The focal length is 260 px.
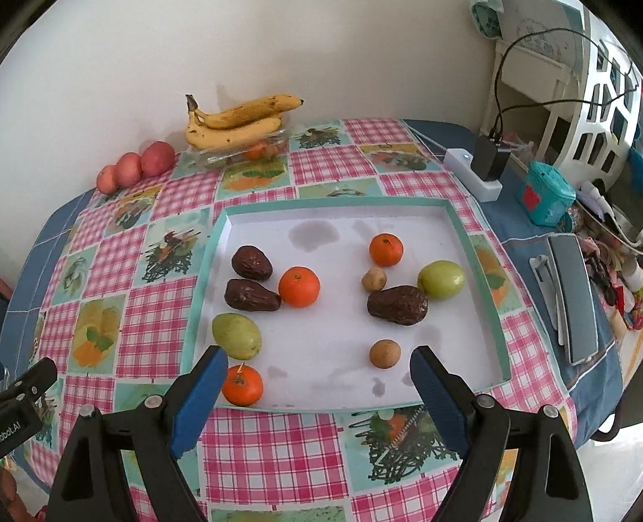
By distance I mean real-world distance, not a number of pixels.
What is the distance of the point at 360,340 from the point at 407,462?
123mm

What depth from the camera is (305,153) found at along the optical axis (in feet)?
1.43

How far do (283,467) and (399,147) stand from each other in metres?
0.51

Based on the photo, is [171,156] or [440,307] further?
[171,156]

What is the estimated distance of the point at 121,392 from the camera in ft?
0.64

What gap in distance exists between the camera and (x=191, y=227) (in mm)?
340

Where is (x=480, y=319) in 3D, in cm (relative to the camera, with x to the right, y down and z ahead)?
(16.8, 5.9, 22.8)

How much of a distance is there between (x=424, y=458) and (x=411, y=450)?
0.58 inches

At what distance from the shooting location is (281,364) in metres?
0.22

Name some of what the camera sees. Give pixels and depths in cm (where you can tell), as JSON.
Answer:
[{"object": "phone", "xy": [574, 301]}, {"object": "teal box", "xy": [545, 192]}, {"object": "white tray", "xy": [335, 410], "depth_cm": 18.8}]

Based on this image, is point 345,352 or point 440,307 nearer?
point 345,352

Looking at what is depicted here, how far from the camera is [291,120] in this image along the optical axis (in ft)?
1.69

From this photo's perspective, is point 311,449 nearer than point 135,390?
Yes

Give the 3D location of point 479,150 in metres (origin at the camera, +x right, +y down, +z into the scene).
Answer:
(0.244, -0.175, 0.318)

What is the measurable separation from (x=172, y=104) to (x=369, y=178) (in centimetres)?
46.7

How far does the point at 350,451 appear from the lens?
0.17 m

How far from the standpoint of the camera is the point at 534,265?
26.9cm

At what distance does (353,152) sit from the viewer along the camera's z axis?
430mm
